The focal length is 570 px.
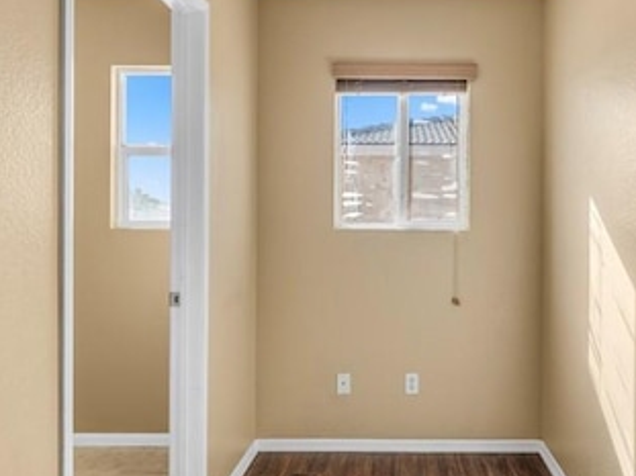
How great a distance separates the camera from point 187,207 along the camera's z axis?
2.49 m

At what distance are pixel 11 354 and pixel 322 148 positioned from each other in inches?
86.5

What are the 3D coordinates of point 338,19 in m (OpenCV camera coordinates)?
(0.13, -1.23, 3.22)

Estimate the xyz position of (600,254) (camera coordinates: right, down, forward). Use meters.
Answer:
(1.15, 0.07, 2.19)

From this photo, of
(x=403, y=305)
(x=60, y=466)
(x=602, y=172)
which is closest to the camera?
(x=60, y=466)

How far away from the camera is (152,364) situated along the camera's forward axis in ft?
11.6

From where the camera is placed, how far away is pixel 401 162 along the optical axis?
326 centimetres

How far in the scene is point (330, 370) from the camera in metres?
3.29

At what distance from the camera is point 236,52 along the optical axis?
9.49 feet

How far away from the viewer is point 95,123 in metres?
3.52

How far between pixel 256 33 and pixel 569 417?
2601mm

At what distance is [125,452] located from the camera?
3495mm

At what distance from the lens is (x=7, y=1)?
4.16 feet

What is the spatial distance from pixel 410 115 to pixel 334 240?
0.84 meters

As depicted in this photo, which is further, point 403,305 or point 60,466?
point 403,305

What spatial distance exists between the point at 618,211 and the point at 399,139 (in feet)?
4.91

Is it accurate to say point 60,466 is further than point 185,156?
No

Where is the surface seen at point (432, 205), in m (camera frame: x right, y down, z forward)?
(0.67, -0.19, 3.25)

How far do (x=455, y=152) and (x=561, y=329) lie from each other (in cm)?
115

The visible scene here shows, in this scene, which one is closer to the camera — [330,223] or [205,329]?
[205,329]

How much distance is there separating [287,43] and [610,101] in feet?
6.07

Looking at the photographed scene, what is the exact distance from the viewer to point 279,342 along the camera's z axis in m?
3.34

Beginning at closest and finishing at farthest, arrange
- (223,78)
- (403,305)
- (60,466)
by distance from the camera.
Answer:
1. (60,466)
2. (223,78)
3. (403,305)
